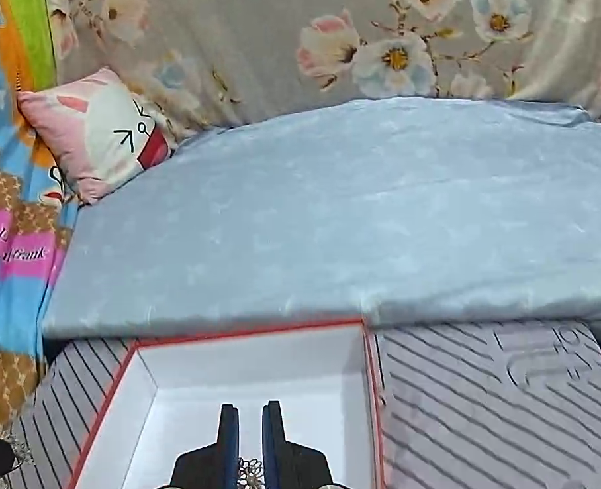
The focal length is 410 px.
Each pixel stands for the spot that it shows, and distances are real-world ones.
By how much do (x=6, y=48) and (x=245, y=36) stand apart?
23.92 inches

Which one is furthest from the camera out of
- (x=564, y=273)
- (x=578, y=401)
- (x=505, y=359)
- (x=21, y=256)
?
(x=21, y=256)

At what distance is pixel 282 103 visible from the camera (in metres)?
1.13

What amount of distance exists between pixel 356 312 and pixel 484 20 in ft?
3.05

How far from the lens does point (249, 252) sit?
1.820 feet

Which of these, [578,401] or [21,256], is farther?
[21,256]

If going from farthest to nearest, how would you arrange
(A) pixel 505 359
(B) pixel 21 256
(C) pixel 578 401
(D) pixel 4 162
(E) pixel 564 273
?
(D) pixel 4 162
(B) pixel 21 256
(E) pixel 564 273
(A) pixel 505 359
(C) pixel 578 401

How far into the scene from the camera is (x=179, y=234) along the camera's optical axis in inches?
25.40

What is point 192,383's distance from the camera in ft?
1.30

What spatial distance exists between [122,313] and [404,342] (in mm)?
342

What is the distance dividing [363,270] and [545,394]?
245mm

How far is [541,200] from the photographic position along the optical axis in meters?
0.57

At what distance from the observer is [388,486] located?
0.882ft

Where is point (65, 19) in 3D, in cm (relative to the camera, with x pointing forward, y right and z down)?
(89.0, -61.8, -67.0)

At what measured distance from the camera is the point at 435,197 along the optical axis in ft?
2.02

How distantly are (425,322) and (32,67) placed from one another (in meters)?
1.06

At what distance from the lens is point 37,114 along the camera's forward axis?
2.701 feet

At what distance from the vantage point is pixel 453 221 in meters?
0.54

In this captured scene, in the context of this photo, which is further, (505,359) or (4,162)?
(4,162)

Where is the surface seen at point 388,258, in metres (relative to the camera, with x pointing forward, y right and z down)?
(0.487, 0.106, 0.015)

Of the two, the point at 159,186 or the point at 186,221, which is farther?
the point at 159,186

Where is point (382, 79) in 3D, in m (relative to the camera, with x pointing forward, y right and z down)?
(1.059, 0.233, -0.461)

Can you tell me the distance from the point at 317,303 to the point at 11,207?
0.63m
